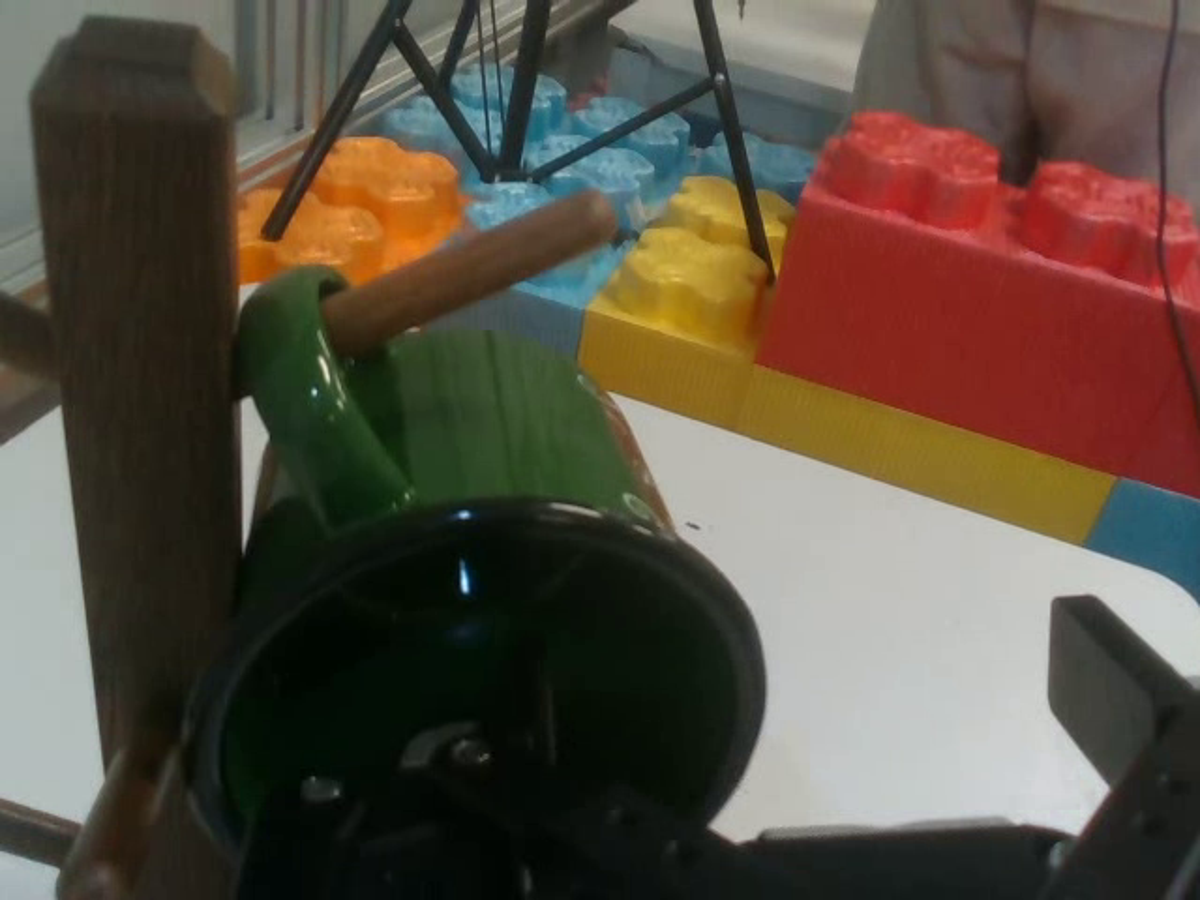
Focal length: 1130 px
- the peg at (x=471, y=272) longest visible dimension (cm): 4.9
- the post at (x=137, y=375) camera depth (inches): 6.5
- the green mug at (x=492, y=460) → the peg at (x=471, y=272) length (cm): 3.1
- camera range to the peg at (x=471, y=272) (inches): 6.8
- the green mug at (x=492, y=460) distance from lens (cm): 18.3
